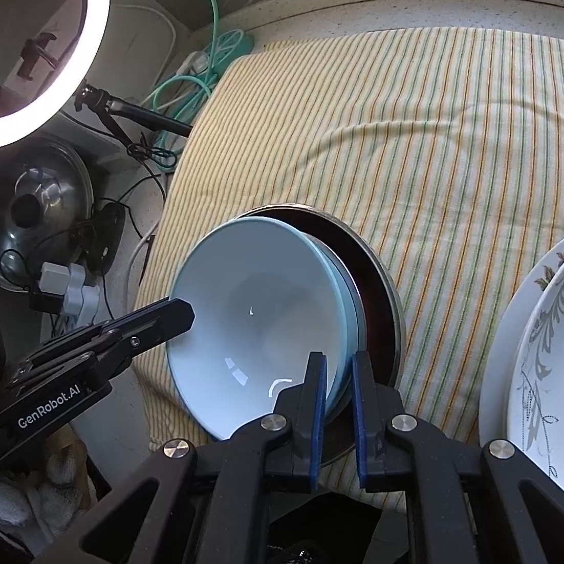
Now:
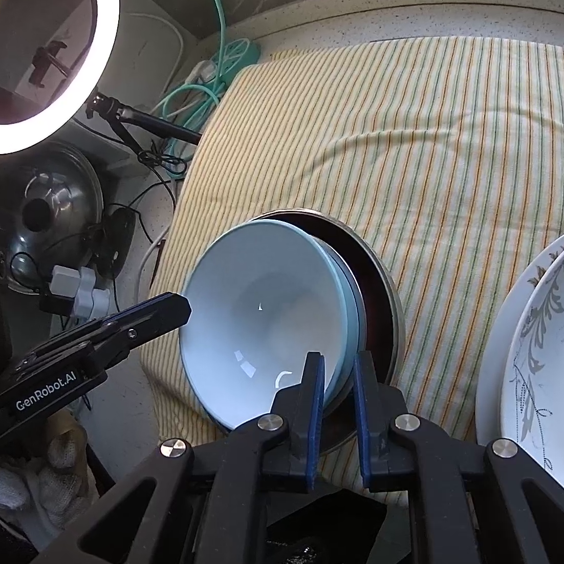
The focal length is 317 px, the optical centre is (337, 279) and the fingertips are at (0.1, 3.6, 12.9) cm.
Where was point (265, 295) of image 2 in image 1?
[258, 295]
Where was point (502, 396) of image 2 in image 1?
[509, 404]
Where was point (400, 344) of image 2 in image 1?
[400, 346]
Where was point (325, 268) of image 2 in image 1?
[321, 268]
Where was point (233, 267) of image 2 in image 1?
[221, 266]
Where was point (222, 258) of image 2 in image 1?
[213, 256]
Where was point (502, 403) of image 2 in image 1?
[508, 411]
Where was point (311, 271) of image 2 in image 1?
[306, 271]
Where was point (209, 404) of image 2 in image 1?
[198, 413]
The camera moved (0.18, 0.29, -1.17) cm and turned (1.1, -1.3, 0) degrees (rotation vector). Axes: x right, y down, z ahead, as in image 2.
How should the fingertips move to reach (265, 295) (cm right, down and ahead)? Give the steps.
Same point in image 1: (258, 295)
Lens distortion: small
Without the rotation = (258, 295) rotated by (-1.1, 1.3, 0) degrees = (266, 301)
Parallax in y = 301 − 295 = 6 px, too small to triangulate
Depth by eye ≈ 17.3 cm
Right of the camera = (x − centre x) × depth / focal length = (265 − 337) × 17.3 / 317 = -3.9 cm
Down from the camera = (y − centre y) × depth / focal length = (295 − 279) × 17.3 / 317 = 0.9 cm
From the fingertips = (right, down, depth) − fingertips = (-3.9, 0.9, 17.3) − (0.1, 3.6, 12.9) = (-4.0, -2.7, 4.4) cm
Would the fingertips close on that exact spot? no
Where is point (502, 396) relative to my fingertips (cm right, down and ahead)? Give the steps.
Same point in image 1: (509, 404)
Lens distortion: too large to triangulate
Depth by eye ≈ 12.6 cm
Right of the camera ≈ 7.7 cm
Down from the camera ≈ 5.5 cm
From the fingertips = (right, down, depth) − fingertips = (7.7, 5.5, 12.6) − (0.1, 3.6, 12.9) = (7.6, 1.9, -0.3) cm
Would the fingertips close on that exact spot? no
